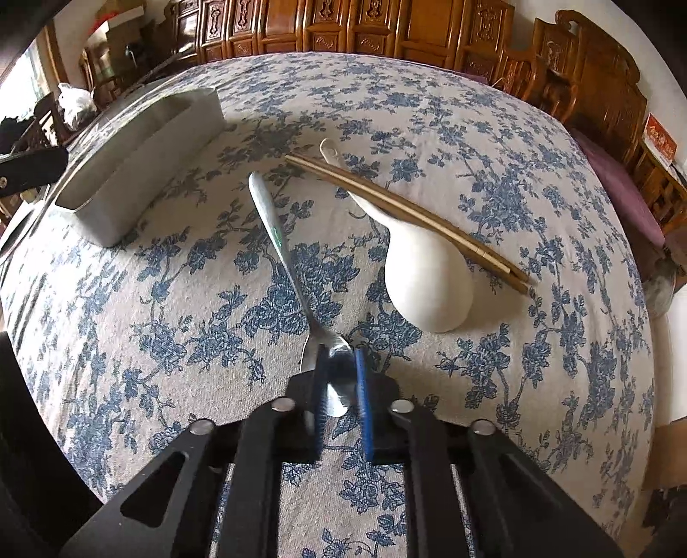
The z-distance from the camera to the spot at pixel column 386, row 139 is 0.230 m.
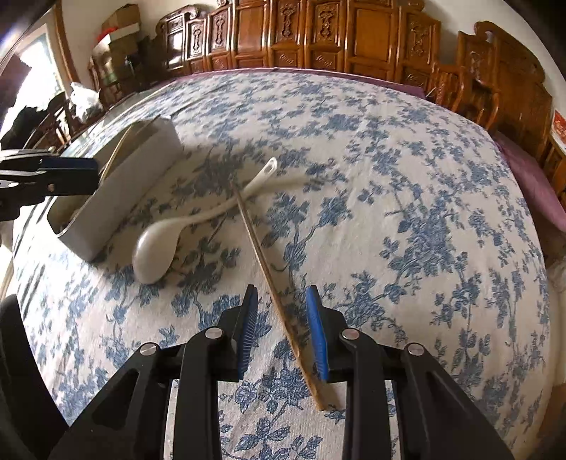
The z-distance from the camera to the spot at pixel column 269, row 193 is 0.205 m.
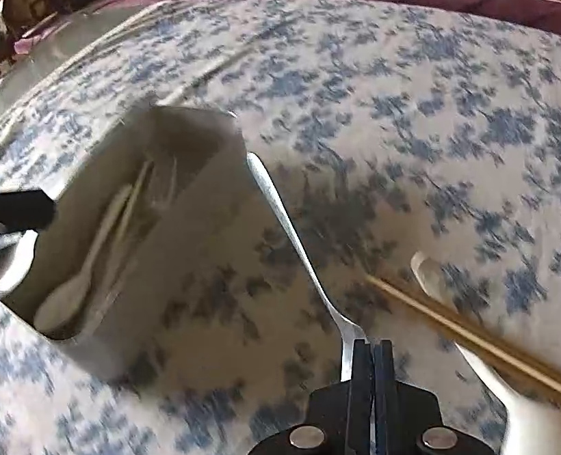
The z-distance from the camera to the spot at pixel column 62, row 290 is 0.292 m.
